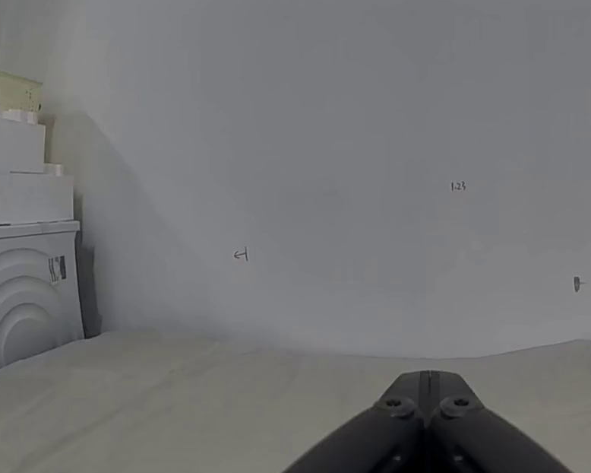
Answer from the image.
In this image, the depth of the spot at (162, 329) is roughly 5 feet.
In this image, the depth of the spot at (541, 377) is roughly 3 feet.
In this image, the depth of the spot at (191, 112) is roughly 4 feet.
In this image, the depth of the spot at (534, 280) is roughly 3 feet.
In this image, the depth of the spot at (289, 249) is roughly 4 feet.
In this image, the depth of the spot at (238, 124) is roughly 4 feet.
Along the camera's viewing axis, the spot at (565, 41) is 3 feet out.
